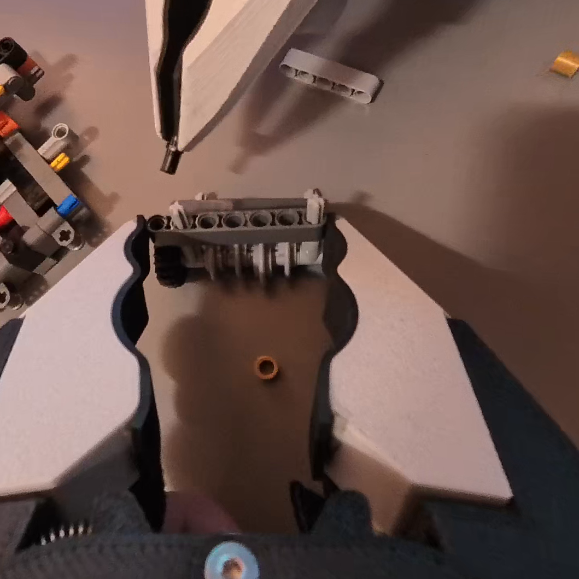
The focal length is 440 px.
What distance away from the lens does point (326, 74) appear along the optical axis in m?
0.17

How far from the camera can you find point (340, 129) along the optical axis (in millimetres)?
170

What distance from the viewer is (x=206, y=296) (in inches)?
6.19

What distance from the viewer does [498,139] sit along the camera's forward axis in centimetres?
16.6

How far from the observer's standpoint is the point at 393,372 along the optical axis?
83 millimetres

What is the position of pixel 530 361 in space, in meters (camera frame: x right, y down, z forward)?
(0.073, 0.021, 0.149)

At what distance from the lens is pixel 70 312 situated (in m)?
0.09

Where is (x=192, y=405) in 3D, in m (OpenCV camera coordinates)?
(-0.034, 0.039, 0.149)

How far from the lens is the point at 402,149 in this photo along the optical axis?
16.7 centimetres

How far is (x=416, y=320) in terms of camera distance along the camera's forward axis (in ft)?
0.31

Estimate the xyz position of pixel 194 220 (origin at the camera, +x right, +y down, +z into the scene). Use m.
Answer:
(-0.031, -0.022, 0.134)

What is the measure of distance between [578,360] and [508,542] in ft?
0.35

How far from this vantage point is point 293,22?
109 millimetres
